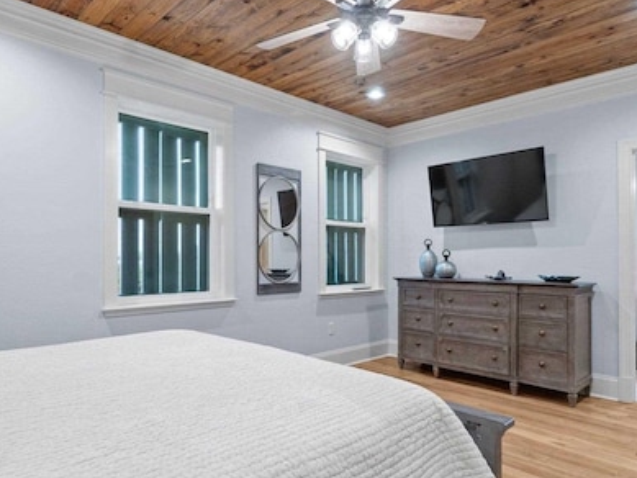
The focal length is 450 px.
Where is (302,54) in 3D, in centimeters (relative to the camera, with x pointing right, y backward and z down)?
(-12, -318, -127)

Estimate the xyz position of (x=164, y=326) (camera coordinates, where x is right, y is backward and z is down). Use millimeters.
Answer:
(-1091, -3150, 621)

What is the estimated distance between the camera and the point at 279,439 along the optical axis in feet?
3.27

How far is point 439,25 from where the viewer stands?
2268 mm

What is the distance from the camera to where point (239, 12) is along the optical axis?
2.65 metres

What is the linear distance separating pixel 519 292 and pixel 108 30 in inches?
137

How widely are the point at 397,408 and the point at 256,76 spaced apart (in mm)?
3007

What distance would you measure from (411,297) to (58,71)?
10.9 ft

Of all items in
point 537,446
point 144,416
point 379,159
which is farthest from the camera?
point 379,159

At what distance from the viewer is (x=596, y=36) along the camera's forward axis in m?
3.02

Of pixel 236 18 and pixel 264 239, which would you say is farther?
pixel 264 239

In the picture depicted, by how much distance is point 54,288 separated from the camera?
2.65 meters

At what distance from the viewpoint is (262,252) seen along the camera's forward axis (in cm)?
384

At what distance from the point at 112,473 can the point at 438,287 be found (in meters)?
3.62

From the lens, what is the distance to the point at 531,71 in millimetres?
3569

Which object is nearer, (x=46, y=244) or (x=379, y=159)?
(x=46, y=244)

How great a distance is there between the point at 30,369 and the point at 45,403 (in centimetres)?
46

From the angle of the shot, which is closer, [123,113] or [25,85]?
[25,85]

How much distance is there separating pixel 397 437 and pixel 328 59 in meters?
2.75

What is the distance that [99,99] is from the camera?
2901mm

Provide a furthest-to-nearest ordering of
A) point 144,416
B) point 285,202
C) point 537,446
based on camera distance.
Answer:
point 285,202, point 537,446, point 144,416

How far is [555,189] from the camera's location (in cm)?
396

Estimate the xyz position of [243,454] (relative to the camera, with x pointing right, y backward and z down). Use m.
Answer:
(-0.16, -0.92, 0.45)
